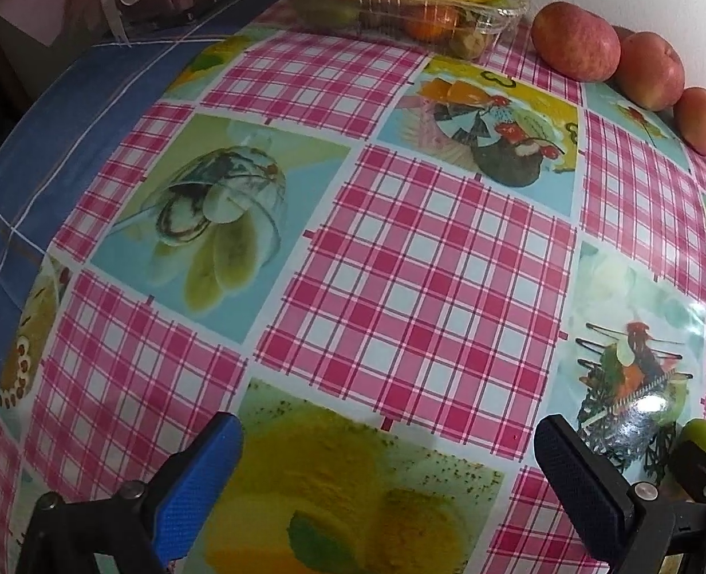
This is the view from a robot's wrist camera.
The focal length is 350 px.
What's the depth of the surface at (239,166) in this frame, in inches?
7 inches.
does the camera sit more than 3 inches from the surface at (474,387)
Yep
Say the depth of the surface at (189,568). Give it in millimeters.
109 millimeters or so.
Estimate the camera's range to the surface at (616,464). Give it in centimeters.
It's about 12 centimeters away.
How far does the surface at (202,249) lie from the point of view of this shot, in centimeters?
It's about 16 centimeters away.
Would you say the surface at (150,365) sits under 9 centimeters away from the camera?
Nope
